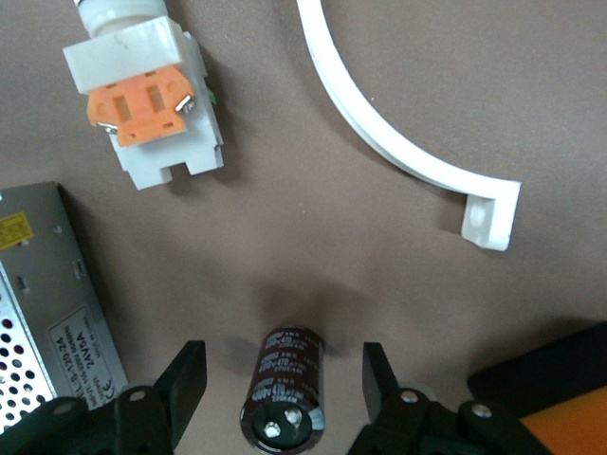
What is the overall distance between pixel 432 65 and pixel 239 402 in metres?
0.169

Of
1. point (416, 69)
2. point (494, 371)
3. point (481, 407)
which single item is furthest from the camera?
point (494, 371)

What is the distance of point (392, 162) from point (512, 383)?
4.20 inches

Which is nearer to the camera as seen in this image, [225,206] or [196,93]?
[196,93]

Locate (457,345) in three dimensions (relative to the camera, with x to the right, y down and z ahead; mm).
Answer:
(68, 51, 164)

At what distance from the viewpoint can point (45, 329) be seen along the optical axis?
0.132 m

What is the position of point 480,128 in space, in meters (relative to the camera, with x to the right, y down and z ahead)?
(0.067, -0.040, 0.141)

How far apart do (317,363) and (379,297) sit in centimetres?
3.9

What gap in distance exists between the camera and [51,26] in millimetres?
139

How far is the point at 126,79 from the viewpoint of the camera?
113mm

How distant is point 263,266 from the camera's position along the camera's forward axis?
6.24 inches

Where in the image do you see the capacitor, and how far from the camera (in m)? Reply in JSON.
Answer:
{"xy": [285, 388], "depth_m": 0.123}

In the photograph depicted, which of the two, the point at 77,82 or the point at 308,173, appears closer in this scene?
the point at 77,82

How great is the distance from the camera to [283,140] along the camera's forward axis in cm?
14.5

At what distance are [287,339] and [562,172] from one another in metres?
0.129

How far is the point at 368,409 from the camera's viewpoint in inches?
5.60

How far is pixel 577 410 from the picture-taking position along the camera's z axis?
5.17 inches

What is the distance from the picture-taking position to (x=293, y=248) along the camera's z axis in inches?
6.14
